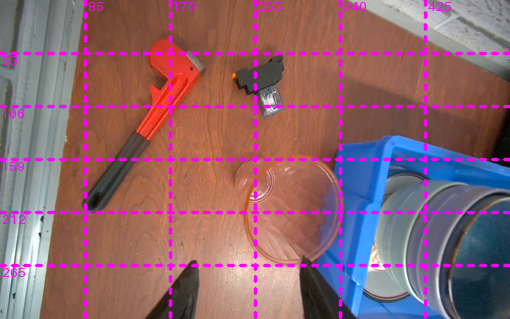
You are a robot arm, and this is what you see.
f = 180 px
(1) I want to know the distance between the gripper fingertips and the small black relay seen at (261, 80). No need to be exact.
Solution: around 220 mm
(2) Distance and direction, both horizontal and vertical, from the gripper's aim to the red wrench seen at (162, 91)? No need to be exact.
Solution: 105 mm to the left; 65 mm up
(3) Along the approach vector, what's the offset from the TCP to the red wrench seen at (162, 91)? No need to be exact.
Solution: around 176 mm
